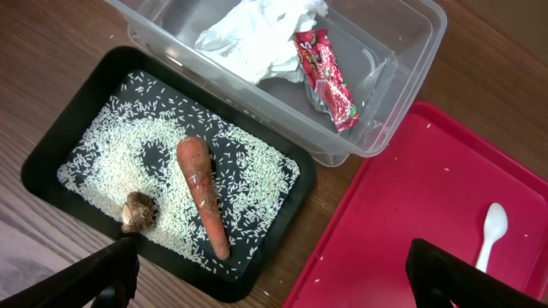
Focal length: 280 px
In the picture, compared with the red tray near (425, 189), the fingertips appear lower.
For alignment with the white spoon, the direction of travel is right.
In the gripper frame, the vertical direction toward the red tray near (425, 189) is down.
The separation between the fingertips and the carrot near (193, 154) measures 0.230 m.
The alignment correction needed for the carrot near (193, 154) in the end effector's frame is 0.089 m left and 0.062 m down.
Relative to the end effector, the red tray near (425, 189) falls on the right.
